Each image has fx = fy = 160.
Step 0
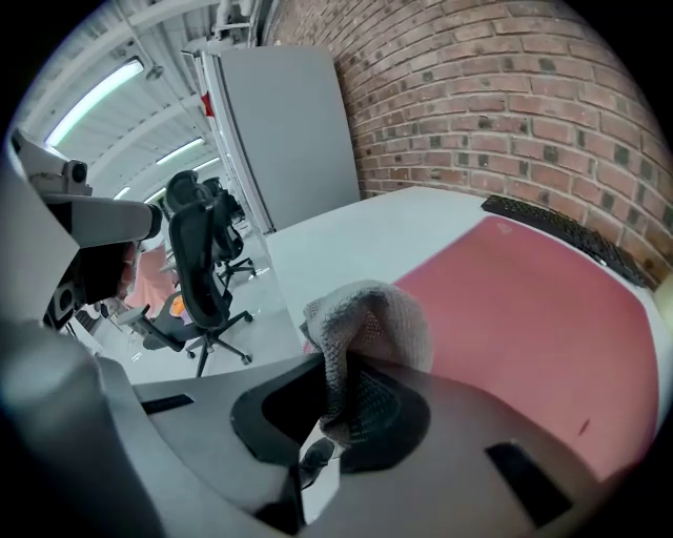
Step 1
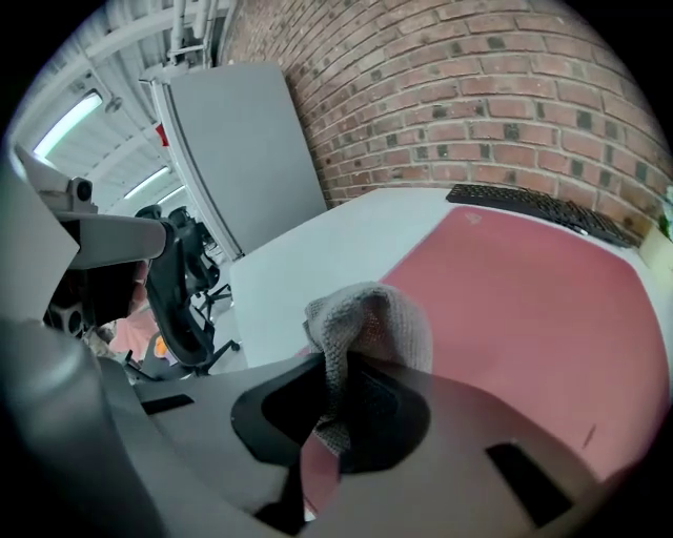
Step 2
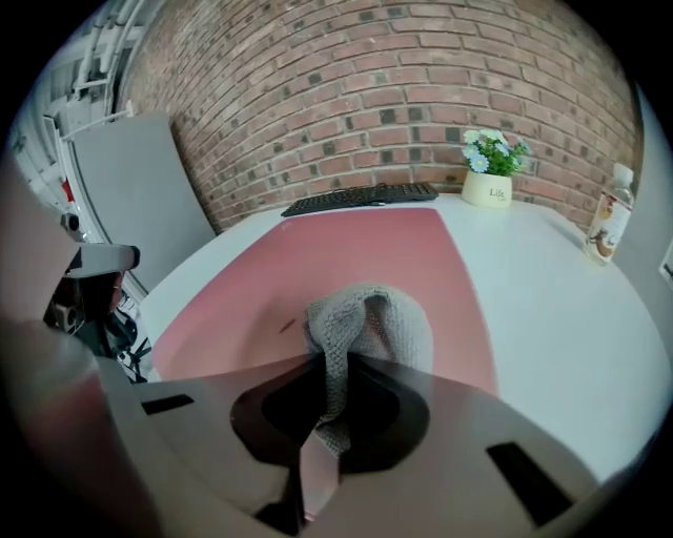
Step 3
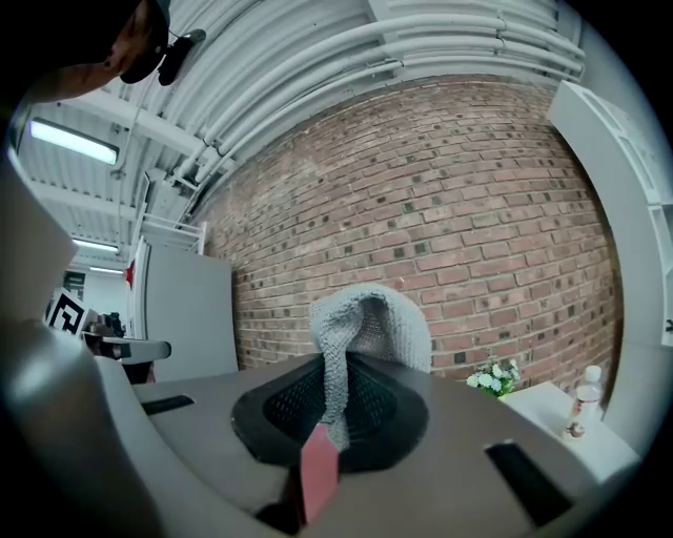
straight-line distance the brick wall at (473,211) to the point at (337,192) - 0.590 meters
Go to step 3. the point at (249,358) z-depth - 0.859 meters
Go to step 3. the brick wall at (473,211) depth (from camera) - 0.464 meters
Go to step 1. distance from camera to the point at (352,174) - 0.643 meters
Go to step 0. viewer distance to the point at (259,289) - 1.502 meters
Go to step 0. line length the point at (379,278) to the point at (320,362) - 0.123 meters
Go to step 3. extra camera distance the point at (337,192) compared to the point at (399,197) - 0.123 meters
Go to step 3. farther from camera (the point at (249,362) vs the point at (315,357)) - the point at (249,362)
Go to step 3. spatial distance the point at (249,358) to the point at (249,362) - 0.023 meters
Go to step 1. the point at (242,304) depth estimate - 0.216 meters
